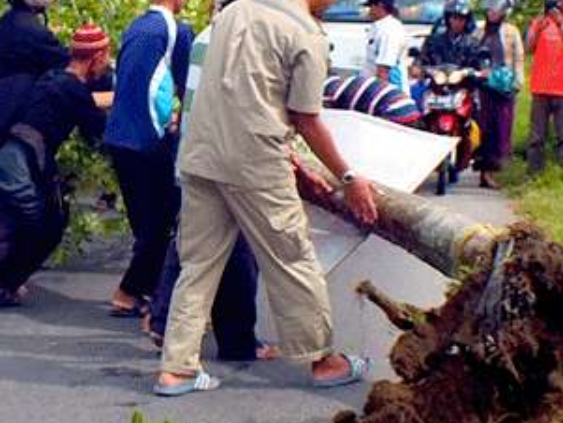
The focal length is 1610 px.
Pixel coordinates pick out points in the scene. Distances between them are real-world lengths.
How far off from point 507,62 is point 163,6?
8.04 metres

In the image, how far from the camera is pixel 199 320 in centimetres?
714

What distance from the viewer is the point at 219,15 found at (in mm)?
7014

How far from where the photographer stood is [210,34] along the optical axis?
280 inches

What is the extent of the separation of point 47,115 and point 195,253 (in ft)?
6.85

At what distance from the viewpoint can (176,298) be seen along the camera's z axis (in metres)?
7.13

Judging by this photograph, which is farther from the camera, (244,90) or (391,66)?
(391,66)

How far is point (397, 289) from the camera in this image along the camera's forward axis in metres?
10.1

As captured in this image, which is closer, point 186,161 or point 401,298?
point 186,161

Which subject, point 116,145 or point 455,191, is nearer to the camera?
point 116,145

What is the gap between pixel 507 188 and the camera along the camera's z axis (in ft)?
51.1

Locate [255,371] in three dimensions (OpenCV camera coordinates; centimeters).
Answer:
(-13, 76, 772)

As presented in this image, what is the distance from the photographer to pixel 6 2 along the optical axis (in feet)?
34.4

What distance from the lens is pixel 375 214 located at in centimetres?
719

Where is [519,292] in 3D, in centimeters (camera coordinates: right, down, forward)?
(88, 30, 612)

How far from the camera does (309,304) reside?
7.04 meters

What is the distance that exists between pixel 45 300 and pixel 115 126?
1.61m

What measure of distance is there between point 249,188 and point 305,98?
17.8 inches

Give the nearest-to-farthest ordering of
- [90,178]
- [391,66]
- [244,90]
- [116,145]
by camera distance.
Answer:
[244,90], [116,145], [90,178], [391,66]

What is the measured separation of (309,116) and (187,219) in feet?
2.46

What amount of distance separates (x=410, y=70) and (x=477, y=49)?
0.96 meters

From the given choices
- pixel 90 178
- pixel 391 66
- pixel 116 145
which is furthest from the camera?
pixel 391 66

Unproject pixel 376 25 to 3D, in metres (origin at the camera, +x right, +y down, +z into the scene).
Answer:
(0.87, -1.70, 14.83)
